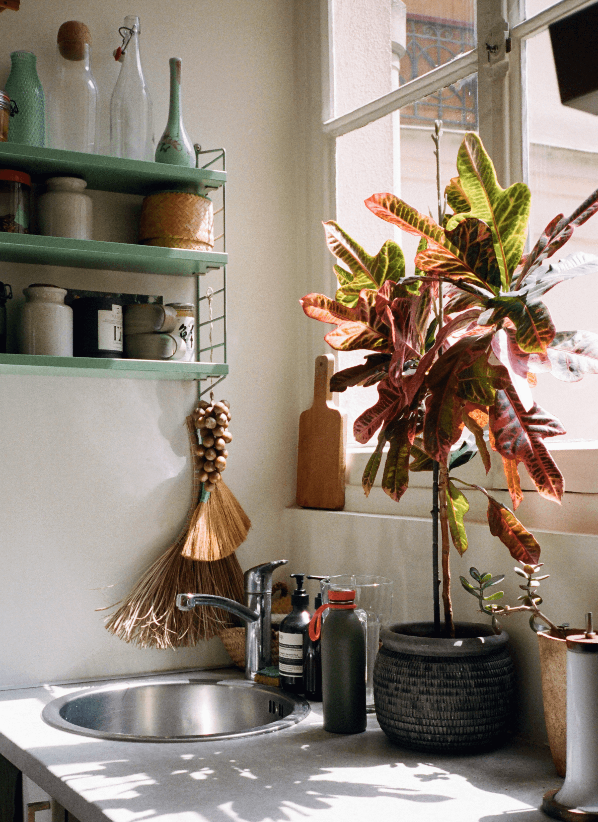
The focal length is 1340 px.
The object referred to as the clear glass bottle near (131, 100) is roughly 0.9 ft long.
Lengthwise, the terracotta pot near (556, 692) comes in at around 0.7 ft.
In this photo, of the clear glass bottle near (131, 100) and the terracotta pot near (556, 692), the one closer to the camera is the terracotta pot.
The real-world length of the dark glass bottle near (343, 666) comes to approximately 0.8 ft.
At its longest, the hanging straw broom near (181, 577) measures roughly 1.5 ft.
